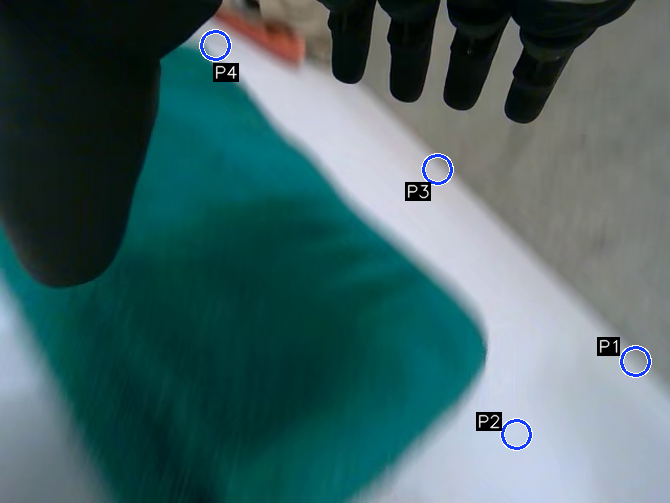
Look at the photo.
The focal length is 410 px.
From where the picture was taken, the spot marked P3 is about 0.610 m away.
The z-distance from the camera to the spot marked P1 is 0.511 m.
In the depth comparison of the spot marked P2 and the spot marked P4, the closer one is the spot marked P2.
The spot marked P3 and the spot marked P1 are 0.355 m apart.
